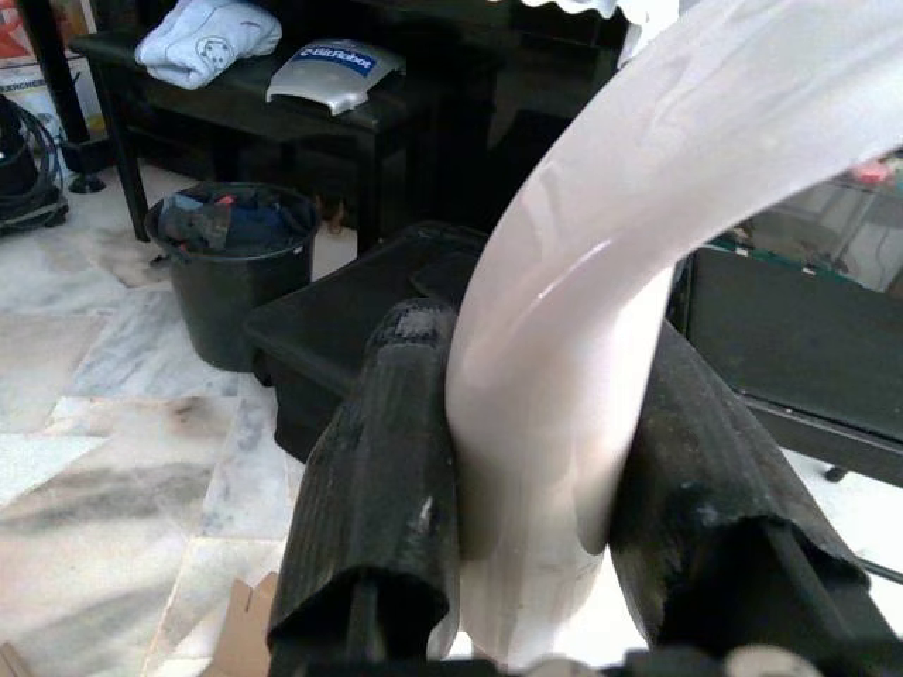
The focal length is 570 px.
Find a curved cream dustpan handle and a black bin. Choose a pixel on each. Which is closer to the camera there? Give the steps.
Curved cream dustpan handle: pixel (756, 98), depth ≈ 6.5 cm
Black bin: pixel (217, 288), depth ≈ 90.3 cm
Depths: 6.5 < 90.3
Answer: curved cream dustpan handle
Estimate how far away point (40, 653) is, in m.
0.666
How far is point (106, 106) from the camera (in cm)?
116.0
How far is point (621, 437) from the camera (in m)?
0.061
